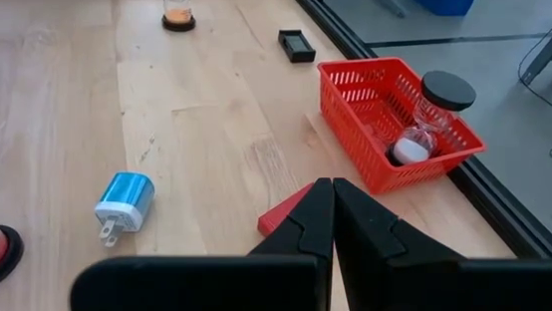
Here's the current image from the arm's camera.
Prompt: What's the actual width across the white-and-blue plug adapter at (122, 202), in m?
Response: 0.034 m

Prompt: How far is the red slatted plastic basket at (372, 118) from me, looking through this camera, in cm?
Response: 38.9 cm from the camera.

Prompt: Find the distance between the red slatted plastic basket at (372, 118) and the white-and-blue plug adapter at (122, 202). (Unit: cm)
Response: Looks like 27.6 cm.

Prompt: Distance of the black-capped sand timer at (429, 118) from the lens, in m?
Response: 0.290 m, roughly.

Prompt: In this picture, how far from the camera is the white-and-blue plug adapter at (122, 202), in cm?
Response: 22.7 cm.

